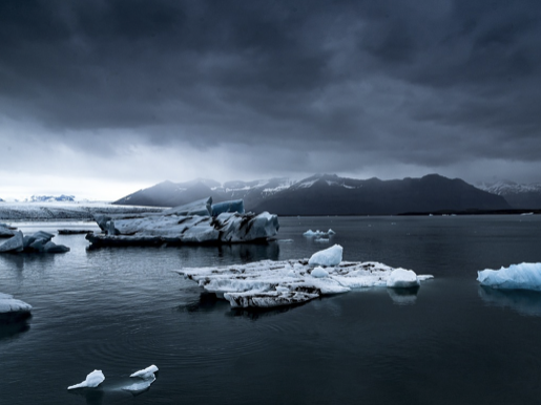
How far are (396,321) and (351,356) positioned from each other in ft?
12.5

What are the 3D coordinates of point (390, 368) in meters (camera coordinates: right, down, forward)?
(3.01, 4.19, 8.81)

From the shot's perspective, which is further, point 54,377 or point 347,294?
point 347,294

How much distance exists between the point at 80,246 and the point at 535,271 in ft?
158

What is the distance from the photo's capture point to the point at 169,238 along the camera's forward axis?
45.3 meters

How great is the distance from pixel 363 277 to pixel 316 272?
2.74 metres

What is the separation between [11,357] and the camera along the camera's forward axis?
1010 centimetres

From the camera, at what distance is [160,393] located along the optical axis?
7.73 metres

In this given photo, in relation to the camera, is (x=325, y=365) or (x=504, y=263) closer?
(x=325, y=365)

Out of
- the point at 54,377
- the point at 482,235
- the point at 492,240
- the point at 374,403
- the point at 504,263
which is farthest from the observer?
the point at 482,235

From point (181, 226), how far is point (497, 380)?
41760 mm

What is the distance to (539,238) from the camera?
49035 mm

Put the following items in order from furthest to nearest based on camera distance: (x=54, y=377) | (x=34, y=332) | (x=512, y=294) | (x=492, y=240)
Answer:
(x=492, y=240) > (x=512, y=294) > (x=34, y=332) > (x=54, y=377)

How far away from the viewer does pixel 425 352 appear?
981 cm

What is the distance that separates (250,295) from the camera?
14.8 meters

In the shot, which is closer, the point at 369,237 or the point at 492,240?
the point at 492,240

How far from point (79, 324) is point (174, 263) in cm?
1639

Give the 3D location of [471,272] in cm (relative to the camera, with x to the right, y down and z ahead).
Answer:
(1321, 461, 2296)

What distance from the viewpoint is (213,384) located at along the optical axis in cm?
813

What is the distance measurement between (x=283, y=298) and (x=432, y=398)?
8.25 meters

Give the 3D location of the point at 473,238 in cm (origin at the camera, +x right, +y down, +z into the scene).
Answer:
(2921, 526, 5026)

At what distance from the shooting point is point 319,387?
7.94 m

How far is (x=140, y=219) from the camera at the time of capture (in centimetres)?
4897
